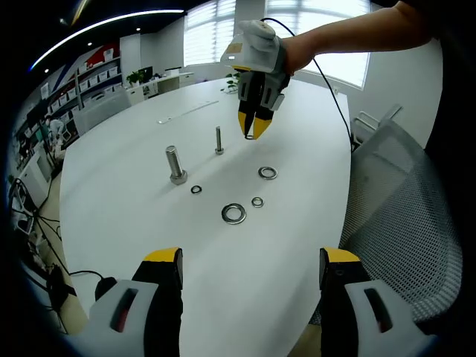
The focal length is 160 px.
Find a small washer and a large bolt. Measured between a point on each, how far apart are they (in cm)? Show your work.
Small washer: pixel (230, 221), depth ≈ 21.6 cm
Large bolt: pixel (179, 175), depth ≈ 26.0 cm
Offset across the image ≈ 11.6 cm
Depth offset = 26.0 - 21.6 = 4.4 cm
Total distance = √(offset across the image² + depth offset²) = √(11.6² + 4.4²) = 12.4 cm
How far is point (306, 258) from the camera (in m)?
0.178
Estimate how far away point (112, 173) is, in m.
0.279
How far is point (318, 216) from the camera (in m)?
0.228
